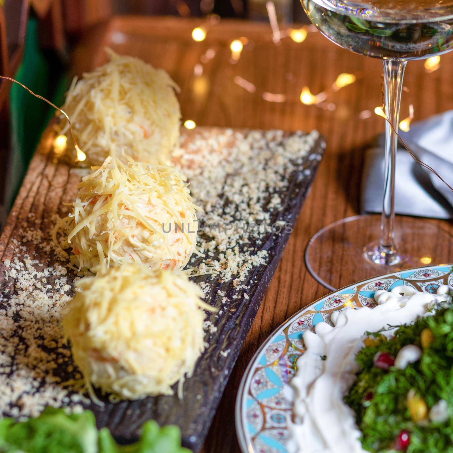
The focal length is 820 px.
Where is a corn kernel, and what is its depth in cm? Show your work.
Location: (416, 406)
Edges: (411, 390), (421, 421)
Apparent size = sqrt((421 - 411)**2 + (421 - 390)**2) = 33 px
True size ~ 1.1 cm
Depth = focal length * true size / apparent size = 820 * 1.1 / 33 = 27.3 cm
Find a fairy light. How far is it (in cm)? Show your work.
Location: (407, 120)
Edges: (403, 132), (413, 105)
Apparent size = sqrt((413 - 403)**2 + (132 - 105)**2) = 29 px
True size ~ 1.4 cm
Depth = focal length * true size / apparent size = 820 * 1.4 / 29 = 39.6 cm
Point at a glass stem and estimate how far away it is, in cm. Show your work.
Location: (391, 152)
Edges: (385, 262), (394, 60)
Apparent size = sqrt((394 - 385)**2 + (262 - 60)**2) = 202 px
True size ~ 9.1 cm
Depth = focal length * true size / apparent size = 820 * 9.1 / 202 = 36.9 cm
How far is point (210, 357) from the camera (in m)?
0.312
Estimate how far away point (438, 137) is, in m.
0.437
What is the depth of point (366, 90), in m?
0.526
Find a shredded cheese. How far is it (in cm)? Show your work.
Location: (135, 330)
Edges: (66, 334), (202, 325)
Apparent size = sqrt((202 - 66)**2 + (334 - 325)**2) = 136 px
True size ~ 4.8 cm
Depth = focal length * true size / apparent size = 820 * 4.8 / 136 = 28.9 cm
